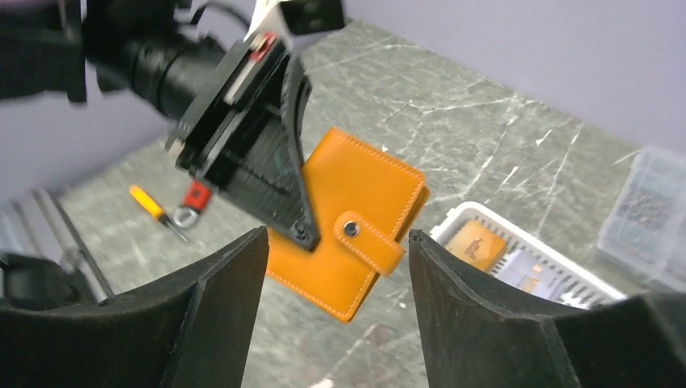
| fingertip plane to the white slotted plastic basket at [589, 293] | 9 centimeters. |
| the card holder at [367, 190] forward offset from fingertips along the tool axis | 6 centimeters. |
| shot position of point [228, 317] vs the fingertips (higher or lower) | Lower. |
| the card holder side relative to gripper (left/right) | Right. |
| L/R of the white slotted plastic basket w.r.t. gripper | Right. |
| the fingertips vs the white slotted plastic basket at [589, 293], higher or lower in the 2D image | Higher. |
